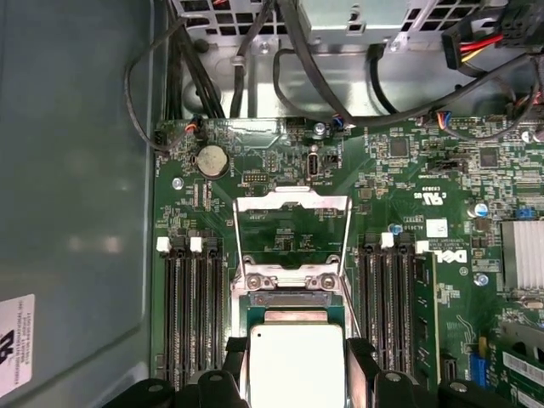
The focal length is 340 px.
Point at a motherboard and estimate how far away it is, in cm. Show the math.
Position in the image: (437, 208)
Opposite edges: (153, 257), (522, 263)
Apparent span = sqrt((522 - 153)^2 + (263 - 257)^2) = 369 px
Actual span ≈ 23.0 cm
Depth = focal length * actual span / apparent span = 340 * 23.0 / 369 = 21.2 cm
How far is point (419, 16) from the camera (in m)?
0.217
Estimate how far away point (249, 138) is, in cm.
22.5
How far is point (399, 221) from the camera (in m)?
0.217
